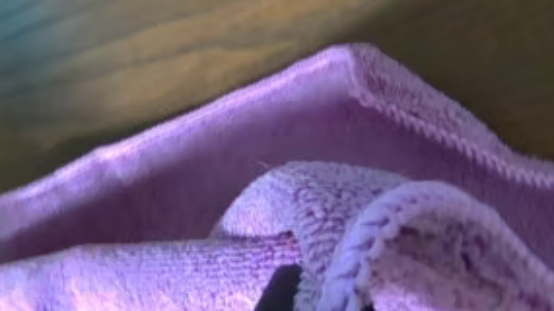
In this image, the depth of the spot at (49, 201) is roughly 10.9 in.
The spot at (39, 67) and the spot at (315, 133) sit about 6.2 in from each other.
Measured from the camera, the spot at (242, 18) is 9.2 in away.
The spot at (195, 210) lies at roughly 9.3 in from the camera.
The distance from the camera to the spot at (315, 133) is 7.9 in.
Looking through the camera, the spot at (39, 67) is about 11.6 in away.
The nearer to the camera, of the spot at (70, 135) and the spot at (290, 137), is the spot at (290, 137).
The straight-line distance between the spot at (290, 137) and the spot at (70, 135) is 4.8 in.
